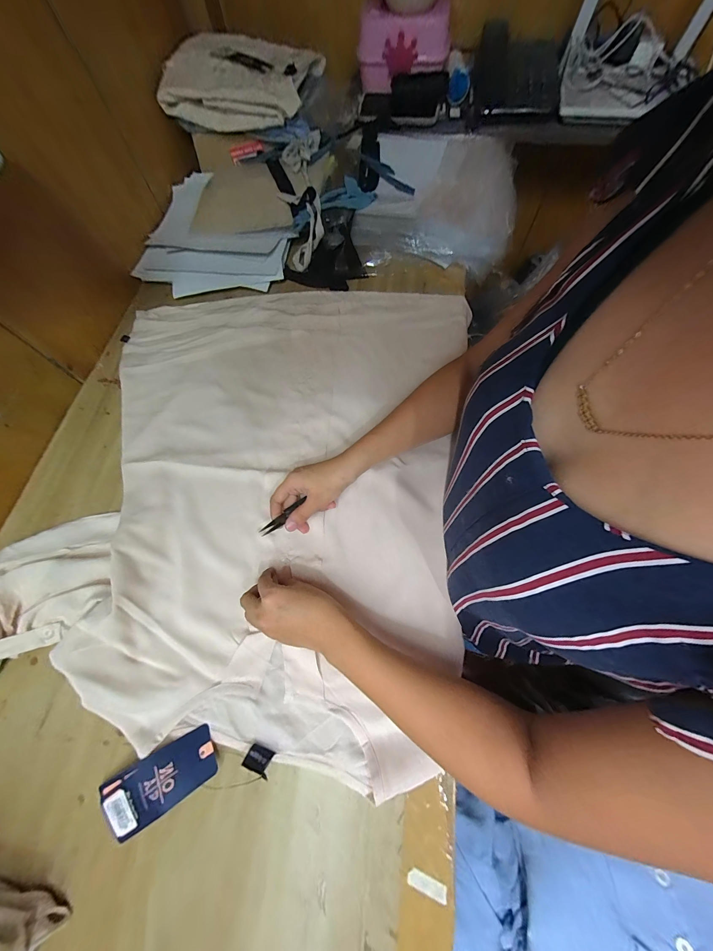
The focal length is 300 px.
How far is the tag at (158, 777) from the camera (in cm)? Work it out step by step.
Endpoints: (105, 818), (213, 746)
Real size: about 12.6 cm
Apparent size = sqrt((213 - 105)^2 + (818 - 746)^2) = 130 px
Depth = focal length * real size / apparent size = 300 * 12.6 / 130 = 29.1 cm
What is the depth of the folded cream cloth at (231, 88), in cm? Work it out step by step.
Endpoints: (162, 70), (301, 101)
Real size: about 27.6 cm
Apparent size = sqrt((301 - 162)^2 + (101 - 70)^2) = 142 px
Depth = focal length * real size / apparent size = 300 * 27.6 / 142 = 58.3 cm
